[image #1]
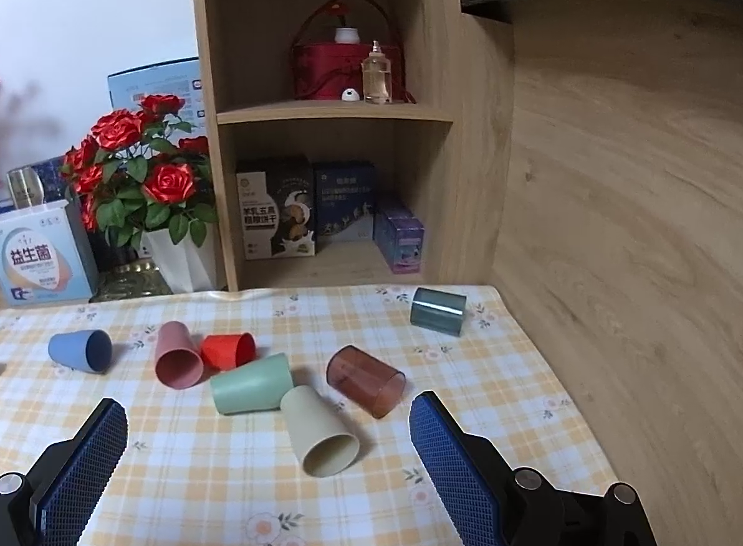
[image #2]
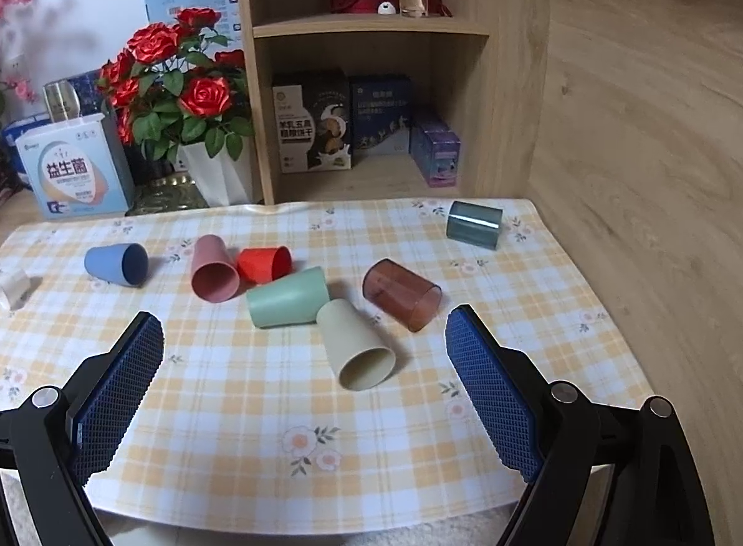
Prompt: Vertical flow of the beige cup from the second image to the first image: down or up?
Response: down

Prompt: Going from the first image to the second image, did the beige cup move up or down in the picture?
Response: up

